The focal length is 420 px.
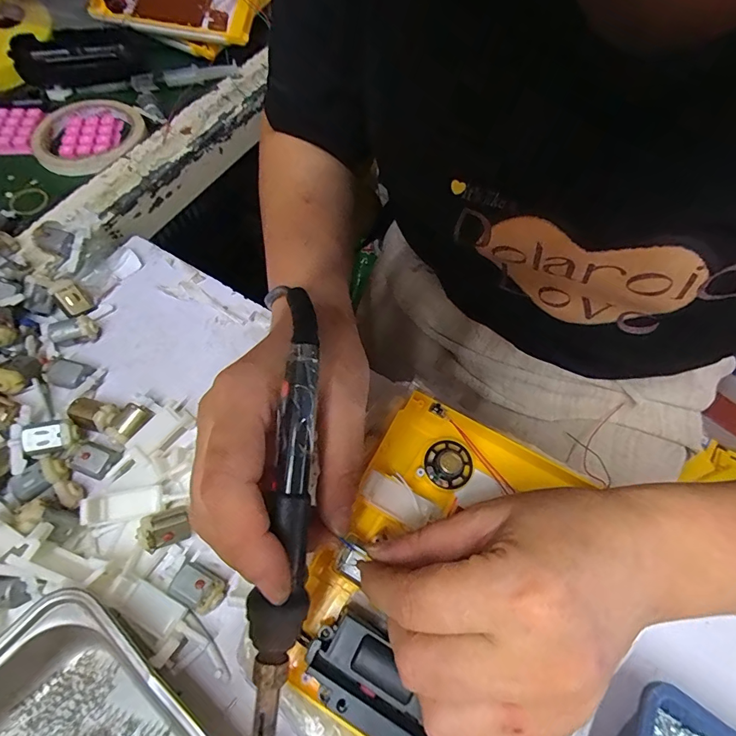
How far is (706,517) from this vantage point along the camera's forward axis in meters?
0.179

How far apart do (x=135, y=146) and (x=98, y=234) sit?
0.105 m

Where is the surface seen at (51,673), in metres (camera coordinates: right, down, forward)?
(-0.166, 0.160, 0.222)

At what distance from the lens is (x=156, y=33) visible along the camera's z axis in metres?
0.439

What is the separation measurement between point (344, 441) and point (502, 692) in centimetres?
10.5

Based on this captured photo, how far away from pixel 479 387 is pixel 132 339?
11.41 inches

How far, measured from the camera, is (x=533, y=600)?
0.459 ft

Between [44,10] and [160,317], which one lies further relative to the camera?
[44,10]

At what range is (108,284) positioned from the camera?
1.090ft

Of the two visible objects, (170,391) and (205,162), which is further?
(205,162)

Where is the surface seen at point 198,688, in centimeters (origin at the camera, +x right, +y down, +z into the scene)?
(-9.2, 17.3, 22.9)

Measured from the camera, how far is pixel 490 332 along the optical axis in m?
0.366

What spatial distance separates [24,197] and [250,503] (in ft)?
1.248

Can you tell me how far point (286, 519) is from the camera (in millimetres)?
163

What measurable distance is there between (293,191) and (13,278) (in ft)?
0.688

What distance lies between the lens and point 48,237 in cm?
31.5

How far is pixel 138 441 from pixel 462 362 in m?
0.266

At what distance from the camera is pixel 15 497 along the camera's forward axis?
0.844ft

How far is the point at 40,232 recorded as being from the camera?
0.316 meters

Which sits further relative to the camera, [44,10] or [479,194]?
[44,10]

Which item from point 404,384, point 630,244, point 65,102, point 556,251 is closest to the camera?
point 630,244

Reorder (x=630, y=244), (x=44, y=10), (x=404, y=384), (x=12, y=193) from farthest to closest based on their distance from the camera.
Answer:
(x=44, y=10)
(x=12, y=193)
(x=404, y=384)
(x=630, y=244)

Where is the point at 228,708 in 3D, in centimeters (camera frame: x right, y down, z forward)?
(-7.4, 18.1, 22.5)
